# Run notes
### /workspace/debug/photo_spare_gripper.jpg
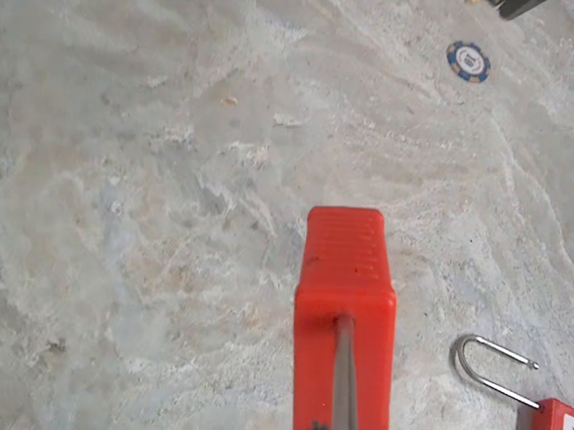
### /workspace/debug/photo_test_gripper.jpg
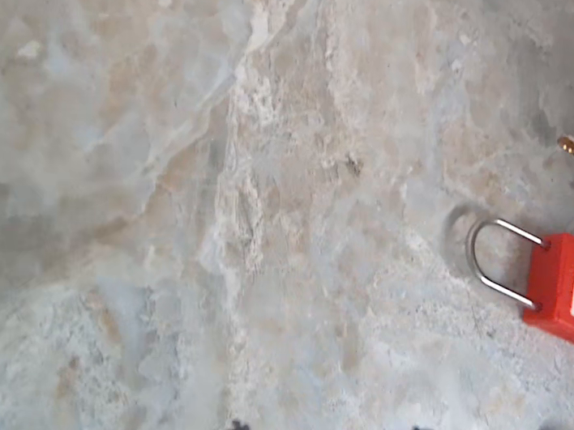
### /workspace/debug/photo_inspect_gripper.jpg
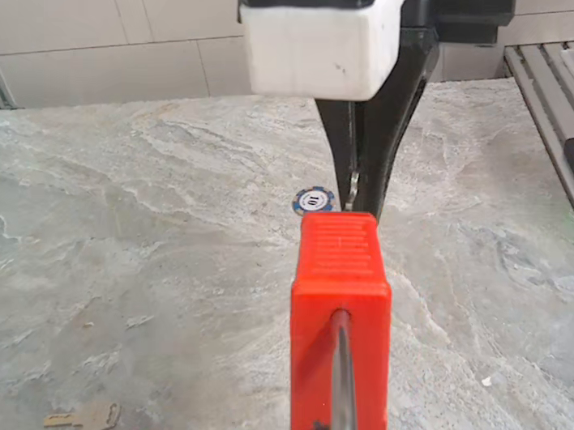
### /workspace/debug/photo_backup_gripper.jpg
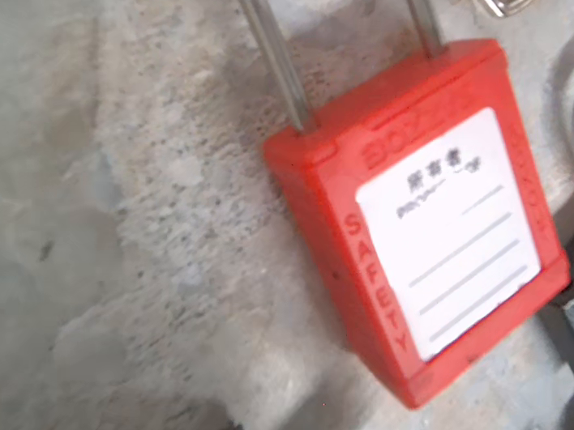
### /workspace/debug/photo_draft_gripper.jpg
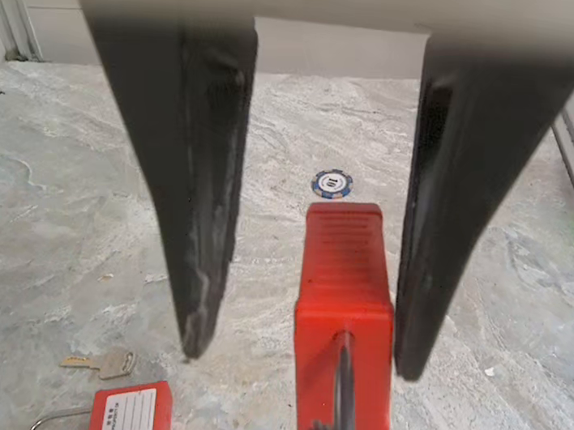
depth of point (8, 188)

The depth is 22.2 inches.

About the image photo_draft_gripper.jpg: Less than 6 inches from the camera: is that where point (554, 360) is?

no

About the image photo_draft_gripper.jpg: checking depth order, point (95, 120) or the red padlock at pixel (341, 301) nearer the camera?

The red padlock at pixel (341, 301) is closer.

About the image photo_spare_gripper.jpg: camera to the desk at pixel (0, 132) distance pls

The desk at pixel (0, 132) sits about 13.2 inches away.

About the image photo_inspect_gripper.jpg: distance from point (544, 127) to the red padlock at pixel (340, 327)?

approx 20.6 inches

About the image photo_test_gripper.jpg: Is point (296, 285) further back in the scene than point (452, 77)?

no

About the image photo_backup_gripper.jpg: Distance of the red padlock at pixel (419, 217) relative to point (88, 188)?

My estimate is 2.0 inches.

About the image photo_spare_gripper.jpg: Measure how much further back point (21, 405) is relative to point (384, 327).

Something like 7.1 inches.

